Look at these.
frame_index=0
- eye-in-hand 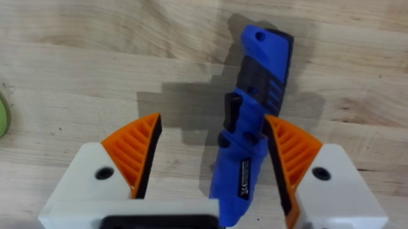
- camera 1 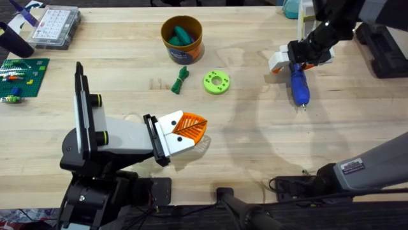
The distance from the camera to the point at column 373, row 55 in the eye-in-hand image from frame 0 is twenty-two centimetres.
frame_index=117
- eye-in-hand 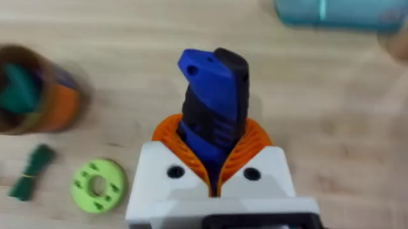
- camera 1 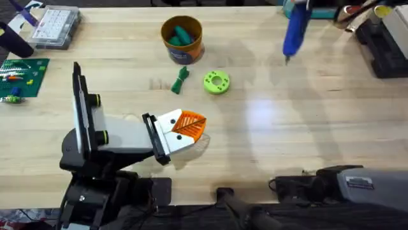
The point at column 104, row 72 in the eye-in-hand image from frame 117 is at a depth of forty-seven centimetres.
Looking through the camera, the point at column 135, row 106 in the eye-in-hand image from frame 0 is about twenty-four centimetres away.
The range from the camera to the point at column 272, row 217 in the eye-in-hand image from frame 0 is thirty-one centimetres.
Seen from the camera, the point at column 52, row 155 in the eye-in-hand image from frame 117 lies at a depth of forty-four centimetres.
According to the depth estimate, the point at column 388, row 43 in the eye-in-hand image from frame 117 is forty-five centimetres from the camera.
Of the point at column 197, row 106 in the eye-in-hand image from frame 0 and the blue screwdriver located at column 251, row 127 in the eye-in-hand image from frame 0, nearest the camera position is the blue screwdriver located at column 251, row 127 in the eye-in-hand image from frame 0.
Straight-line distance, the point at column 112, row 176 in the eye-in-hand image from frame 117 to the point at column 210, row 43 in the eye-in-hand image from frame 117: thirty-one centimetres.
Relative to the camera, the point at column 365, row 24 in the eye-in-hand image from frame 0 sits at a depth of twenty-one centimetres.
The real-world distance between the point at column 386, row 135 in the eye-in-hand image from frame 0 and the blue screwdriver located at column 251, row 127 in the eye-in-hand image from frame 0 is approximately seventeen centimetres.
